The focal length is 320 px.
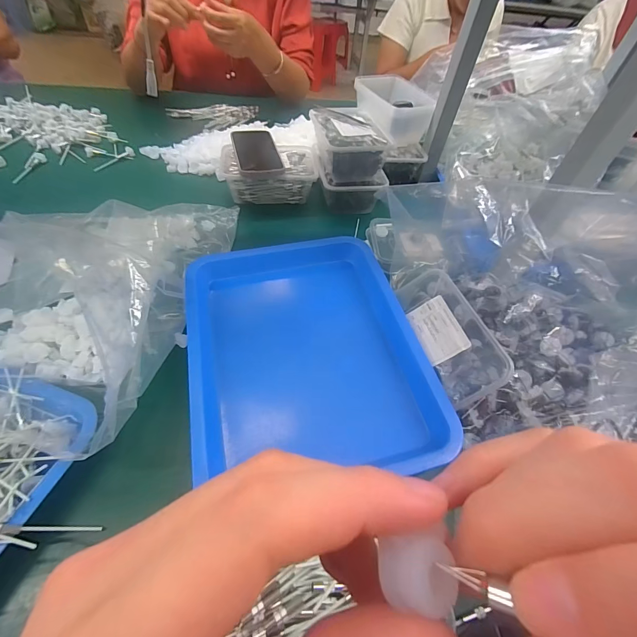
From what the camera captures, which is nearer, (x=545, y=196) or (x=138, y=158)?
(x=545, y=196)

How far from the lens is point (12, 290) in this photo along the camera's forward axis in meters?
0.387

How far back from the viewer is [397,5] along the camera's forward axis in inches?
39.64

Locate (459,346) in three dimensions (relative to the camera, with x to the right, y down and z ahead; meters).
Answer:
(0.160, 0.031, 0.370)

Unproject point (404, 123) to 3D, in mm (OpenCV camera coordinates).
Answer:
(168, -381, 635)

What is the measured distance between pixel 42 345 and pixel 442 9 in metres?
1.303

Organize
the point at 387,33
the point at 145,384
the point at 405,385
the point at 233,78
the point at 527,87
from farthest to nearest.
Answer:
1. the point at 387,33
2. the point at 233,78
3. the point at 527,87
4. the point at 405,385
5. the point at 145,384

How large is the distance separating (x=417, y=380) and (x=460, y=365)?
0.052 metres

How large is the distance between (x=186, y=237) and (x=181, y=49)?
637 millimetres

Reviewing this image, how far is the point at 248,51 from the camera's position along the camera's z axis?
0.664 meters

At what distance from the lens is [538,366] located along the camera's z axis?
381mm

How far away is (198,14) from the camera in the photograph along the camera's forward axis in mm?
613

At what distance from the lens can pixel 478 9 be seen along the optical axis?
0.492 m

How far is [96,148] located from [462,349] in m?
0.791

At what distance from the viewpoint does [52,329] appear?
377mm

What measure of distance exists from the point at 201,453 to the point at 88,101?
899mm

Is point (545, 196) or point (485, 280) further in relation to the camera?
point (485, 280)

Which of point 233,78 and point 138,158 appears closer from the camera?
point 138,158

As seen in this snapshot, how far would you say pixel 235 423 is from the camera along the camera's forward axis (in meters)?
0.393

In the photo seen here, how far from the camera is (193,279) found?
16.78 inches

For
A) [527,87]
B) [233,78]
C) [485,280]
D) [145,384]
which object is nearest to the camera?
[145,384]

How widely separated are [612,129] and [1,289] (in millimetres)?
678

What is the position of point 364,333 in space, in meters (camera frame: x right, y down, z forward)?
(0.063, 0.021, 0.446)
